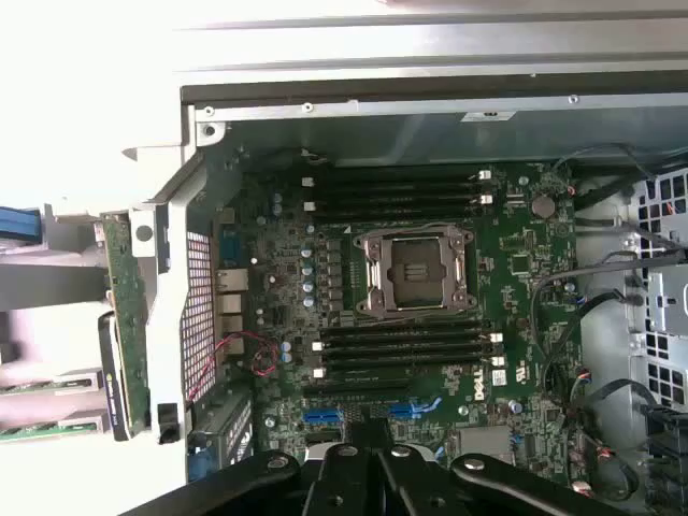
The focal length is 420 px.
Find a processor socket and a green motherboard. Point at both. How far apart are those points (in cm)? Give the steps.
Processor socket: pixel (416, 263), depth ≈ 36.1 cm
Green motherboard: pixel (352, 253), depth ≈ 36.3 cm
Gap in the image plane ≈ 5.6 cm
Depth gap = 36.3 - 36.1 = 0.2 cm
Straight-line distance = √(gap in the image plane² + depth gap²) = √(5.6² + 0.2²) = 5.6 cm
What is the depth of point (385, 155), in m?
0.340
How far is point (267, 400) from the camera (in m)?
0.359
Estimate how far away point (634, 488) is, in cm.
35.5
